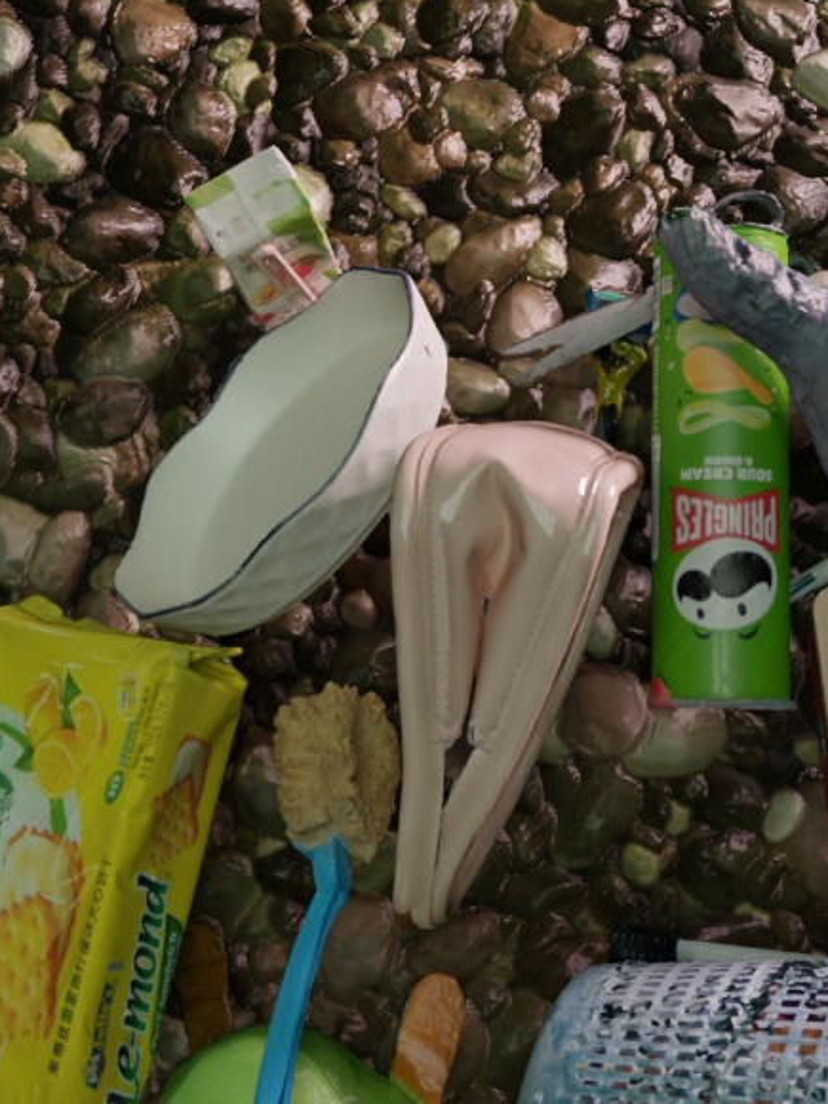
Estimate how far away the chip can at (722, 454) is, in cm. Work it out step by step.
Edges: (667, 260), (664, 701)
Physical size across the line of sight ≈ 21.6 cm
Size in the image = sqrt((667 - 664)^2 + (701 - 260)^2) = 441 px
Focal length ≈ 1750 px
Depth = focal length * physical size / size in the image = 1750 * 21.6 / 441 = 85.7 cm
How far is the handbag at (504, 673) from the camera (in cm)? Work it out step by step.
Edges: (568, 429), (398, 914)
Physical size across the line of sight ≈ 23.2 cm
Size in the image = sqrt((568 - 398)^2 + (914 - 429)^2) = 514 px
Depth = focal length * physical size / size in the image = 1750 * 23.2 / 514 = 79.0 cm
